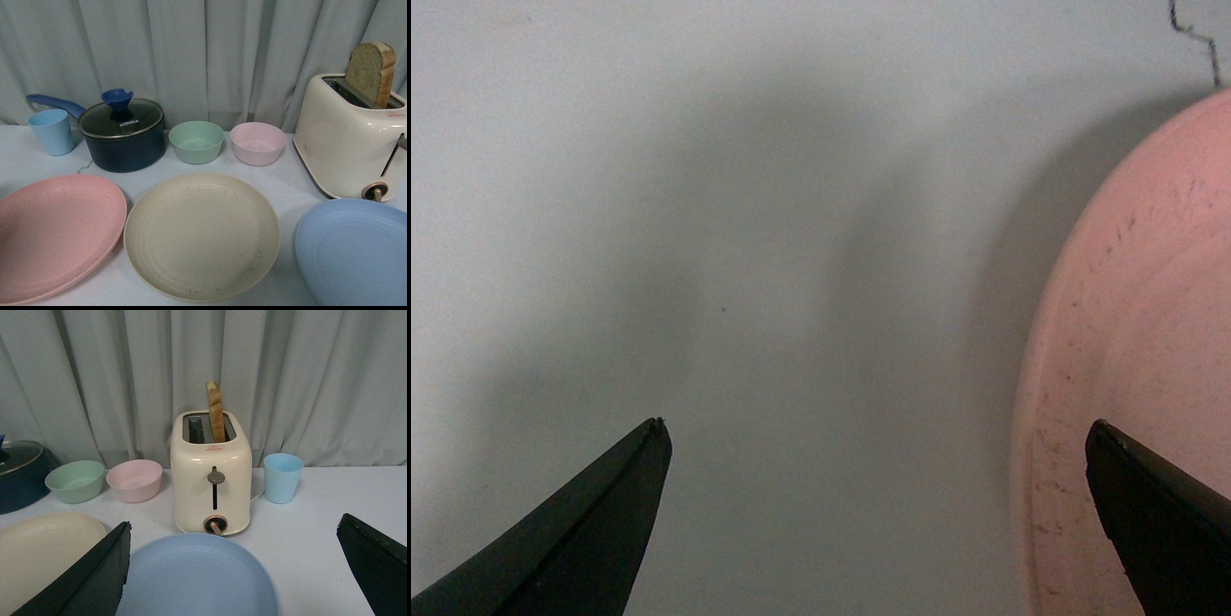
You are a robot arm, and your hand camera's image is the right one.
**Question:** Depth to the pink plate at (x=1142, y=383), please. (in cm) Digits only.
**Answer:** 12.0

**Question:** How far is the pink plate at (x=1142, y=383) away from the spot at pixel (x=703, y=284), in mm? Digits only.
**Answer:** 106

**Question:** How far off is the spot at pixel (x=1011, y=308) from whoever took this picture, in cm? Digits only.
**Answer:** 12.3

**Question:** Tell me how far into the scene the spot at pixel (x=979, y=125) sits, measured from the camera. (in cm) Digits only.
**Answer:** 14.1

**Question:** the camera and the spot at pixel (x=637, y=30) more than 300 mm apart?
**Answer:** No

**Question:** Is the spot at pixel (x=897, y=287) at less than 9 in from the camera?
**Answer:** Yes

